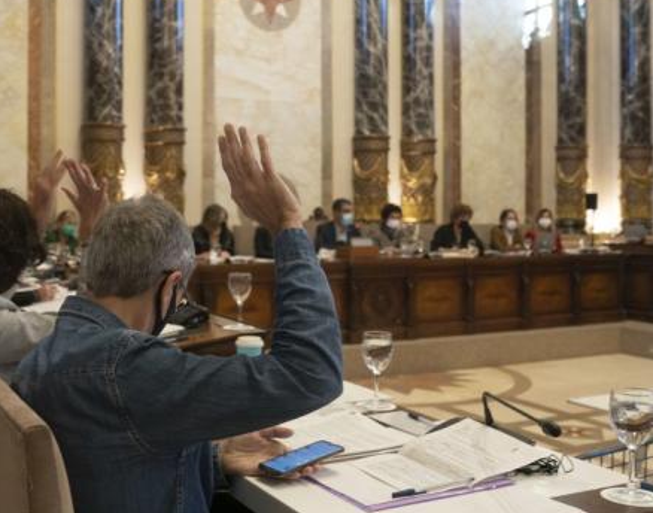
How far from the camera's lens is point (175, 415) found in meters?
1.56

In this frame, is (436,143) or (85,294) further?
(436,143)

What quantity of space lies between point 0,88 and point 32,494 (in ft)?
34.5

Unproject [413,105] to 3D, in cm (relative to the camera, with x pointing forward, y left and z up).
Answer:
(1294, -120, 208)

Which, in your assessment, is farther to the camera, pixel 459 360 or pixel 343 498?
pixel 459 360

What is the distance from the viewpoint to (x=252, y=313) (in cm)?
790

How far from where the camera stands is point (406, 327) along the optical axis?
851 centimetres

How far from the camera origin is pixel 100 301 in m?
1.76

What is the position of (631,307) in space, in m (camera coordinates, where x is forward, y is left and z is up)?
(9.78, -3.15, -0.53)

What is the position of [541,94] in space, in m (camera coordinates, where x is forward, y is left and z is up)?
(14.47, -3.31, 2.49)

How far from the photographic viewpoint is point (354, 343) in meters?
8.22

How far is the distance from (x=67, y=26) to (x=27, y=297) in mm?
7617

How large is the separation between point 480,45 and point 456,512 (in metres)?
12.9

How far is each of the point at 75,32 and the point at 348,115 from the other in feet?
12.4

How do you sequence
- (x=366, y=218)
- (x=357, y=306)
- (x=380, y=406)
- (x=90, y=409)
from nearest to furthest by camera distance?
(x=90, y=409), (x=380, y=406), (x=357, y=306), (x=366, y=218)

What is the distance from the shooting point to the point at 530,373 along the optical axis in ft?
27.4

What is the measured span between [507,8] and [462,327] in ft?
23.3

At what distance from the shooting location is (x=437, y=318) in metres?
8.65

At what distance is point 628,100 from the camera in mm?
14186

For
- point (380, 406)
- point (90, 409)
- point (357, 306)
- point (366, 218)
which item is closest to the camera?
point (90, 409)

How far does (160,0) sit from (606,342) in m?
6.49

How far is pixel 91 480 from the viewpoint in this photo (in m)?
1.61

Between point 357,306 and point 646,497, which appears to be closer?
point 646,497
